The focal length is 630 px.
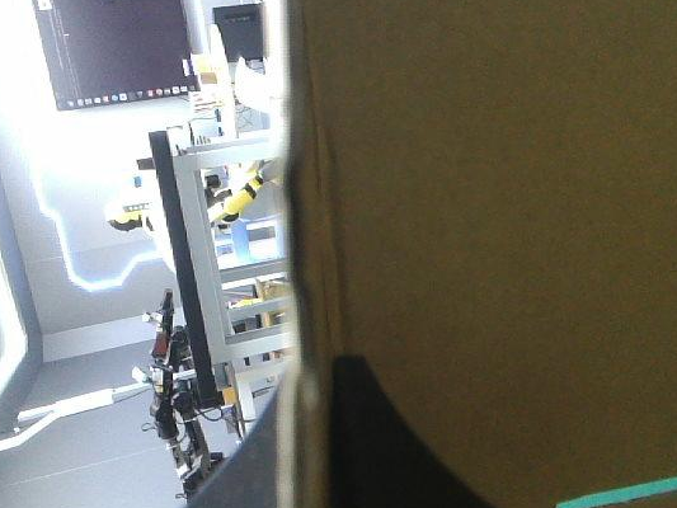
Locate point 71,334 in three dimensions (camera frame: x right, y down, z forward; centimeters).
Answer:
(-255.6, 77.3, 600.5)

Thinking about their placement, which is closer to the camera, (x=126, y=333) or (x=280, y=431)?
(x=280, y=431)

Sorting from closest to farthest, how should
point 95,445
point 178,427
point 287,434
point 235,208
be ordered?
point 287,434 → point 178,427 → point 235,208 → point 95,445

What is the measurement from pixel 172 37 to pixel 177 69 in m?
0.28

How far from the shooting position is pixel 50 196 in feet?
18.95

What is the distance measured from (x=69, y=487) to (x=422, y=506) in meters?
5.22

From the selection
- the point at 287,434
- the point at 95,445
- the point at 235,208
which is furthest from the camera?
the point at 95,445

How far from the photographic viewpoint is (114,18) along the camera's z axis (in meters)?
5.45

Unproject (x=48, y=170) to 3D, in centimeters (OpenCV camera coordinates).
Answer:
(-265.2, -76.4, 570.2)

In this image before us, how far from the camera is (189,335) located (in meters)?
2.03

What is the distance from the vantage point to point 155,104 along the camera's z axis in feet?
18.92

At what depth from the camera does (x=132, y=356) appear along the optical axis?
19.363 feet

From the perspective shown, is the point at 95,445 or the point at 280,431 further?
the point at 95,445

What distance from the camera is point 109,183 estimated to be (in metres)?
5.87

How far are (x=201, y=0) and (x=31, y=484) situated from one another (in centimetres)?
419.7

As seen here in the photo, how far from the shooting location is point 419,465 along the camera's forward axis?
81mm

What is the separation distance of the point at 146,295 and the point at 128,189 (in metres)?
3.40

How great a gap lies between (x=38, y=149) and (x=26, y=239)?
0.87 meters

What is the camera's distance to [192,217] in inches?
76.18

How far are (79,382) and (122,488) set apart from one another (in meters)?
1.39

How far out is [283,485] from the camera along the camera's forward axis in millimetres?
76

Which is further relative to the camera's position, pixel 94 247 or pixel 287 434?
pixel 94 247

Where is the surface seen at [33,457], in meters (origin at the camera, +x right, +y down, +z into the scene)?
(-2.390, 1.600, 4.946)
